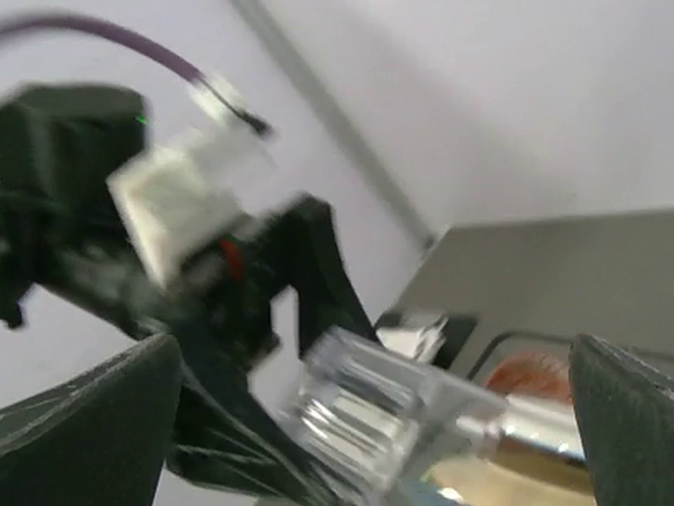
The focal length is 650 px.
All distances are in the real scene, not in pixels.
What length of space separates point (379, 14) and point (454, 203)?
35.6 cm

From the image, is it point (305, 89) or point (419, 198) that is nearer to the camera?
point (305, 89)

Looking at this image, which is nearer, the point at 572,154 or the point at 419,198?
the point at 572,154

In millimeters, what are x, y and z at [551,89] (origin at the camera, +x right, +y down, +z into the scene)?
(274, -209, 806)

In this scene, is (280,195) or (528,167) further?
(280,195)

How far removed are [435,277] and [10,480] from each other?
39.42 inches

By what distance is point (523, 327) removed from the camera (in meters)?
0.84

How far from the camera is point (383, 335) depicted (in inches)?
40.16

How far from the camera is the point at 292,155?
3.493ft

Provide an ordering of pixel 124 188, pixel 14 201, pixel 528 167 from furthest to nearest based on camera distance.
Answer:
pixel 528 167
pixel 14 201
pixel 124 188

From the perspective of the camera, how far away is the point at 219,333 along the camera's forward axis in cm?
32.5

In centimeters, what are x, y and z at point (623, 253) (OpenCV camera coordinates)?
(37.6, 0.0, 81.8)

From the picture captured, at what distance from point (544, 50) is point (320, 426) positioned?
0.64 m

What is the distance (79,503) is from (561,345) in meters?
0.74

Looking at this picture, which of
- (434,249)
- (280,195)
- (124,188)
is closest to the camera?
(124,188)

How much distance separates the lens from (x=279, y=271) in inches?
13.12

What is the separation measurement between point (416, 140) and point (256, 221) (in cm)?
76.0

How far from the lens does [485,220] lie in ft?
3.57

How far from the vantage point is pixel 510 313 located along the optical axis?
2.865ft

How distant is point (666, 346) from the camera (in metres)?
0.67

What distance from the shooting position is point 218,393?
10.76 inches

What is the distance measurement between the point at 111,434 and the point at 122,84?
88.1 cm

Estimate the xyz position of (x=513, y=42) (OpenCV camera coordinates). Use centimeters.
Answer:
(22.0, -26.2, 78.9)
